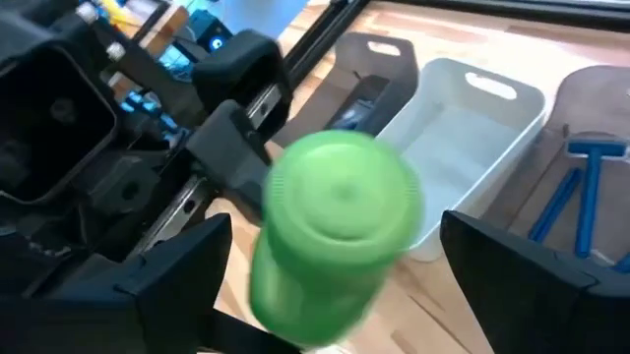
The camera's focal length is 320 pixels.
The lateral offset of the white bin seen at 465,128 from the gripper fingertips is 0.170 metres to the right.
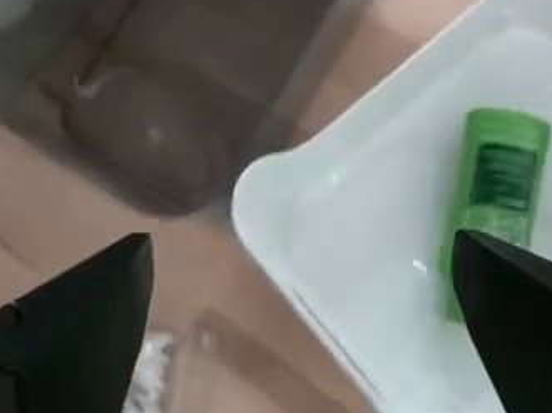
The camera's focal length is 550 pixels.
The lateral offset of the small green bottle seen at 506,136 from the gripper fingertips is 0.098 metres to the right.
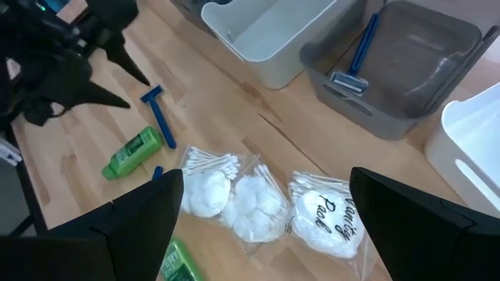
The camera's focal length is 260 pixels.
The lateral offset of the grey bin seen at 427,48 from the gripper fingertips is 0.206 metres to the right.
